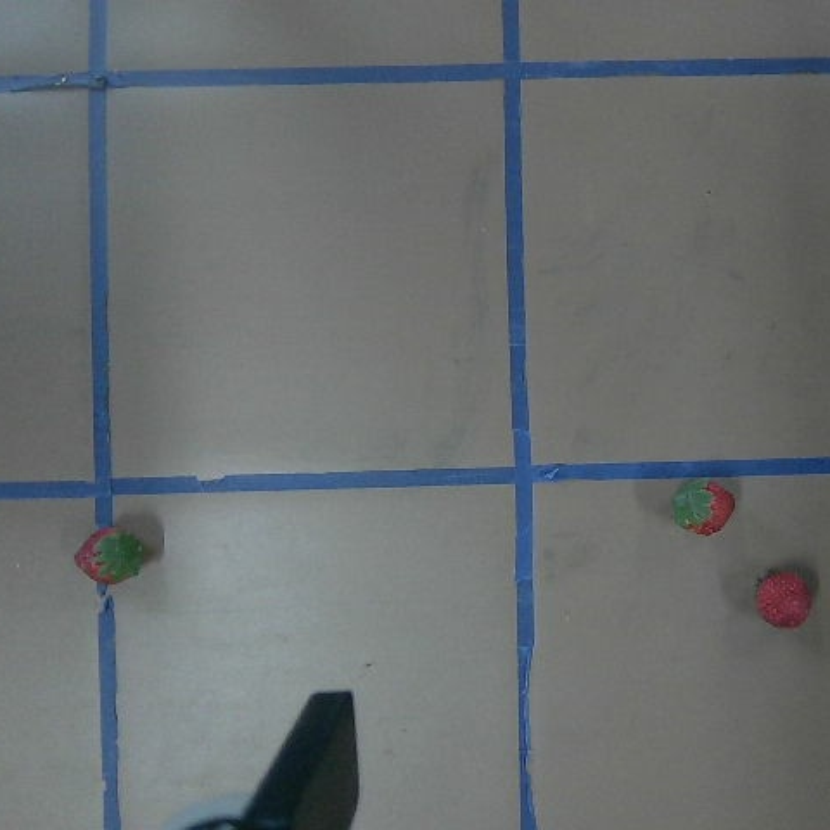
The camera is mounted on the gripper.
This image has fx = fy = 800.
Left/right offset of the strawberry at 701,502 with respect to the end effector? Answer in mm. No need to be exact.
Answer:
About 77 millimetres to the right, I think.
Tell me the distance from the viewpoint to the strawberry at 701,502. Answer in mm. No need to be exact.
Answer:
The camera is 440 millimetres from the strawberry at 701,502.
